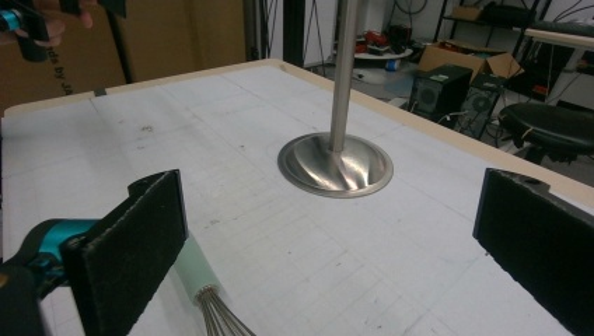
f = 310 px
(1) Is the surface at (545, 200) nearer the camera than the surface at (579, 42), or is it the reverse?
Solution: The surface at (545, 200).
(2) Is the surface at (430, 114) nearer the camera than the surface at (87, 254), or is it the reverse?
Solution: The surface at (87, 254).
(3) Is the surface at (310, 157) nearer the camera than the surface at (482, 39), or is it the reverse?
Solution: The surface at (310, 157).
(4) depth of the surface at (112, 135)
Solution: 43.9cm.
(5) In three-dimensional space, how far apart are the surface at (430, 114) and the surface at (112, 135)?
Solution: 158.2cm.
